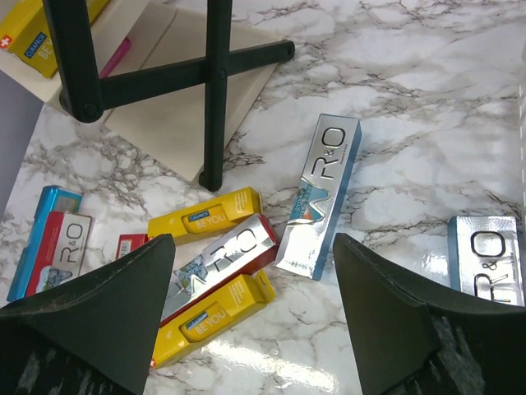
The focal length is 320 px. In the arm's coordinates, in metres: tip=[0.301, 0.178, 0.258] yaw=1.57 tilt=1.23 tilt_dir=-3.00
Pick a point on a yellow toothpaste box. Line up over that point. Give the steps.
Yellow toothpaste box: pixel (25, 30)
Where the gripper would land: (342, 281)
Error right in the image ~ -0.174 m
Error up in the image ~ 0.171 m
Image right, in the arm's axes = (cos(yaw), sin(yaw)) = (cos(1.57), sin(1.57)) = (0.001, 1.000)
Image up, in the arm's axes = (-sin(yaw), cos(yaw)) = (-1.000, 0.001)
Move = error right * image right + error up * image up = -0.174 * (0.001, 1.000) + 0.171 * (-1.000, 0.001) = (-0.171, -0.174) m
New position = tip + move = (0.301, 0.178) + (-0.171, -0.174) = (0.130, 0.004) m
Length of the move = sqrt((-0.171)**2 + (-0.174)**2) = 0.244 m
Lined up before moving (within 0.02 m)? 0.244 >= 0.02, so no
